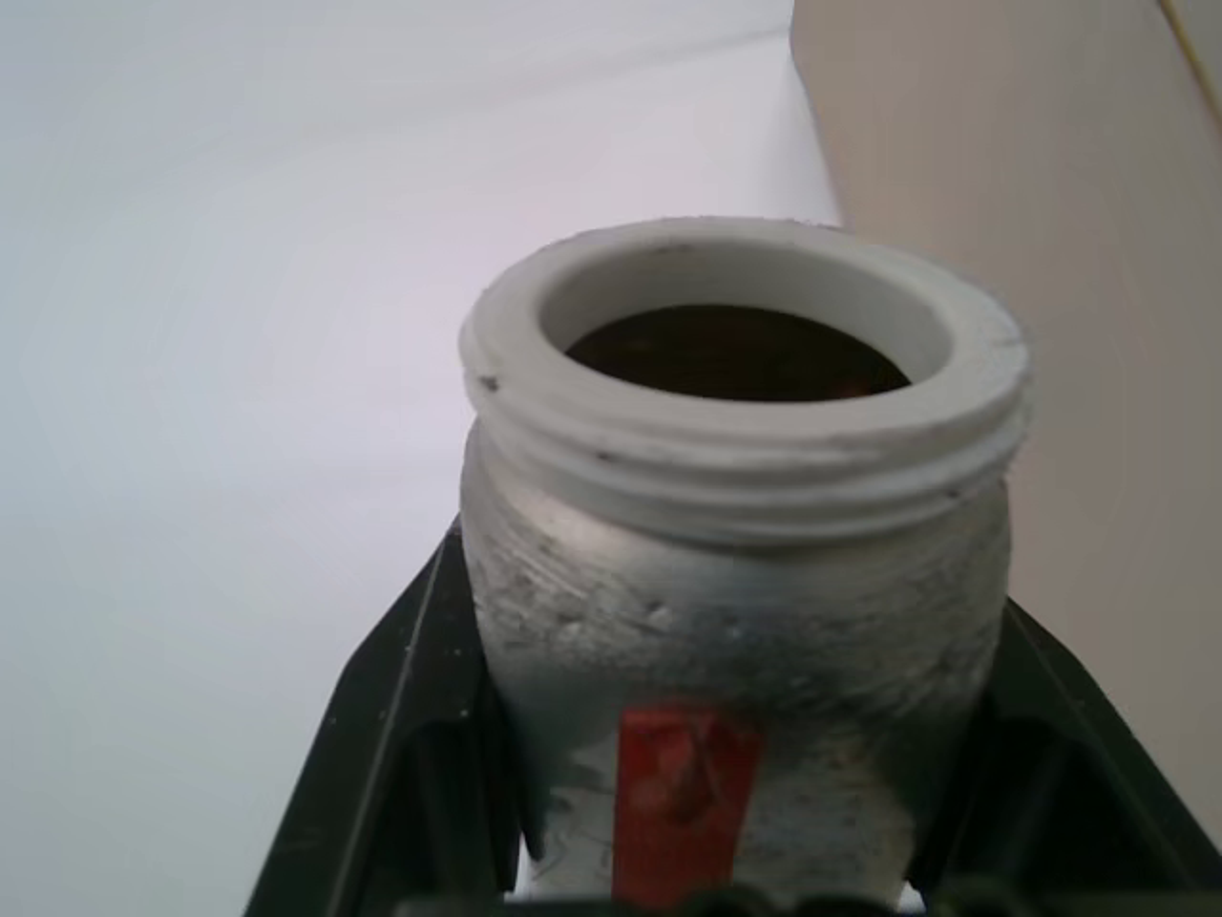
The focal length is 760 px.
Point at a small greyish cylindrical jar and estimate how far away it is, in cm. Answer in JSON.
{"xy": [711, 526], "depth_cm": 5.1}
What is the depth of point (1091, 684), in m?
0.06
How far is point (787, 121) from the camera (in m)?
0.75
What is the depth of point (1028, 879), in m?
0.06
